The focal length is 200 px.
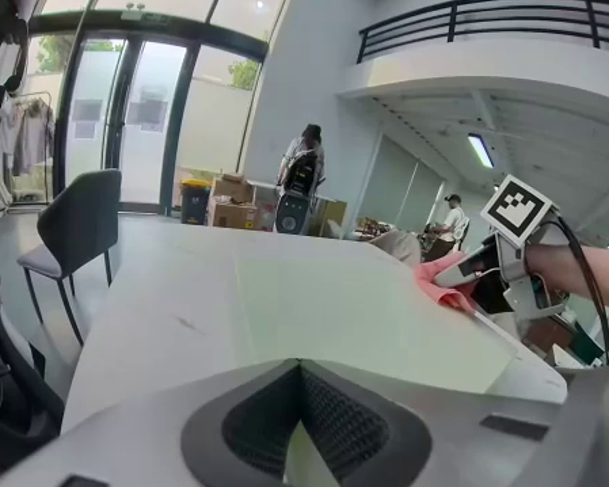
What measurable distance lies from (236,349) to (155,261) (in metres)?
0.200

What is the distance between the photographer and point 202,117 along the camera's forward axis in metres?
2.425

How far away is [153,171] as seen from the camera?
2.348 meters

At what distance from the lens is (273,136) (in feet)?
9.064

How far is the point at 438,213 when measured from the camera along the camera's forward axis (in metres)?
5.513

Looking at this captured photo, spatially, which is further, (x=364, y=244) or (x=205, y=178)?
(x=205, y=178)

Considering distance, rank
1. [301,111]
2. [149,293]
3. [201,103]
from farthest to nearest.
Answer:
1. [301,111]
2. [201,103]
3. [149,293]

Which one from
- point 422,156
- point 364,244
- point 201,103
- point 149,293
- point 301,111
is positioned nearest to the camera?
point 149,293

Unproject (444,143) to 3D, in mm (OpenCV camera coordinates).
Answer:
(3011, -2215, 3793)

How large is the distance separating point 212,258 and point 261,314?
15.2 centimetres

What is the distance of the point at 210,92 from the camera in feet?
7.696

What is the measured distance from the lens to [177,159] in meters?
2.468

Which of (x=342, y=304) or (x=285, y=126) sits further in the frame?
(x=285, y=126)

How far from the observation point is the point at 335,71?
8.970ft

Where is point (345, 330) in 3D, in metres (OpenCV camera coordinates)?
(0.051, 0.108, 0.239)

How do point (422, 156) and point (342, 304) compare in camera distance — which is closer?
point (342, 304)

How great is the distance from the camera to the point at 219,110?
2492mm

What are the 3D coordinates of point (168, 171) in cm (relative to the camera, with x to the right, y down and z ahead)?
(-183.2, -101.3, 243.6)

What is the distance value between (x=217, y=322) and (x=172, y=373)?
7.5 cm

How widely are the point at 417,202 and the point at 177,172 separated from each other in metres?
5.407

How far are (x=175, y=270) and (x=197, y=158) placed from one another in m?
2.966

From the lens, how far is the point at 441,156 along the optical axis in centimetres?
464.6

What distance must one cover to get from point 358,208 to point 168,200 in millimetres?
3372
